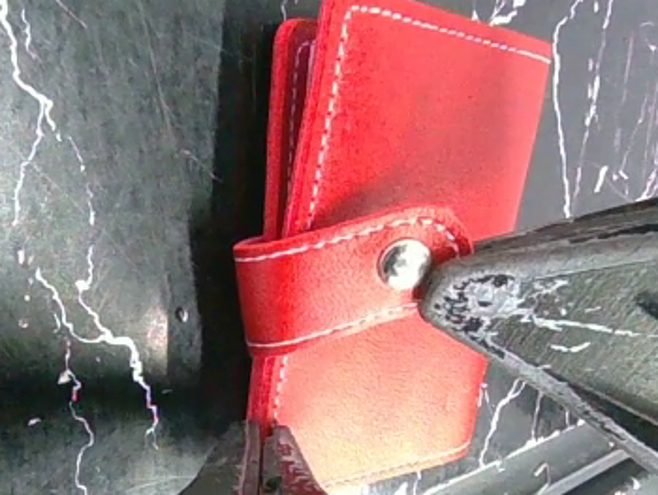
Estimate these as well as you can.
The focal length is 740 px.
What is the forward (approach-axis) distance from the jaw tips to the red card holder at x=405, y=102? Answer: 42 mm
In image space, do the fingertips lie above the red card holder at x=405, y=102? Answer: no
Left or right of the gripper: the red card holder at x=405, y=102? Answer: right
